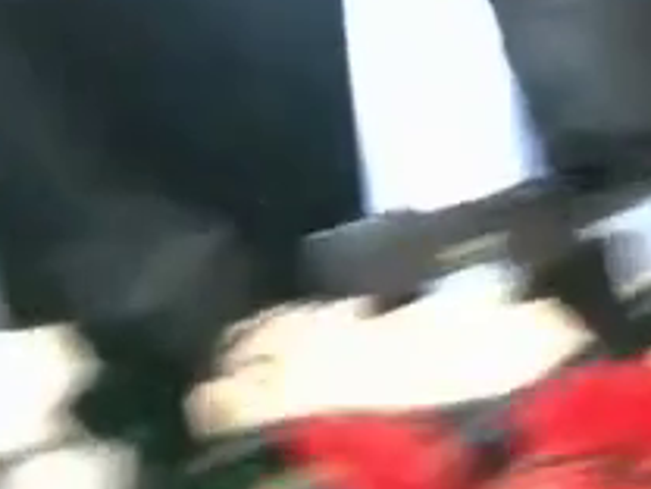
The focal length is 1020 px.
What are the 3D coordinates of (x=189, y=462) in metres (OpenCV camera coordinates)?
(-0.067, 0.109, 0.519)

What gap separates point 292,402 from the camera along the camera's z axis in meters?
0.60

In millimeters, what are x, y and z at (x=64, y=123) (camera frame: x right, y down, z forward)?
(-104, -48, 452)

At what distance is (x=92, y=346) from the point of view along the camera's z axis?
475mm

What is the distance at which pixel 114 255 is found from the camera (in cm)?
45.9

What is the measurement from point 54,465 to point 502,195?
37.2 centimetres

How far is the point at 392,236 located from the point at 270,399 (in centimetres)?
34.9

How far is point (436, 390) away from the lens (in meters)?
0.59

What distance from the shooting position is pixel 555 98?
0.28m

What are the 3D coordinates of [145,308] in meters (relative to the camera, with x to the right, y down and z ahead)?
(-0.074, 0.028, 0.451)

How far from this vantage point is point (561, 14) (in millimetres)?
277

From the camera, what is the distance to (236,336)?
0.48 meters

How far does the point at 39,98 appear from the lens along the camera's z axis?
447 mm

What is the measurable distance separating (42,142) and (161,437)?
0.15 meters

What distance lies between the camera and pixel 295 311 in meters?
0.67
